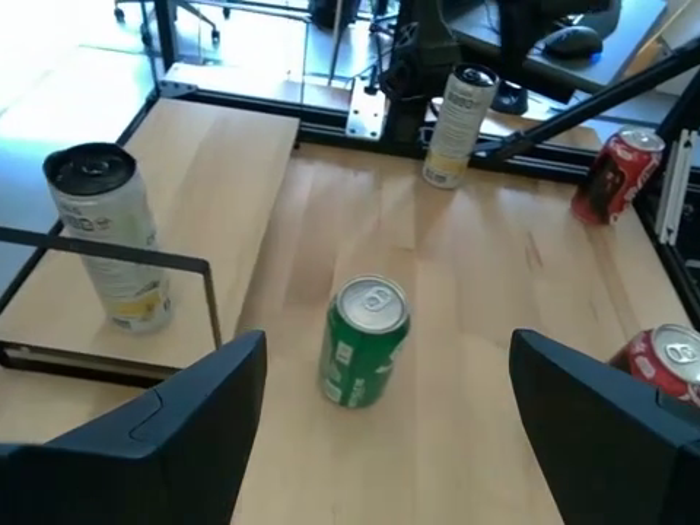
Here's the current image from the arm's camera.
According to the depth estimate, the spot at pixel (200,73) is 78 cm from the camera.
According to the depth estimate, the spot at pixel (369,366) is 36 cm from the camera.
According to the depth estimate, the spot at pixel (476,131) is 60 cm from the camera.
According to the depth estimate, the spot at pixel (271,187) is 55 cm from the camera.
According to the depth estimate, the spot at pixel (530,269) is 58 cm from the camera.
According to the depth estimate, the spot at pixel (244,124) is 63 cm from the camera.
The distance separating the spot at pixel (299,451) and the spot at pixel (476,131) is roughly 44 cm.
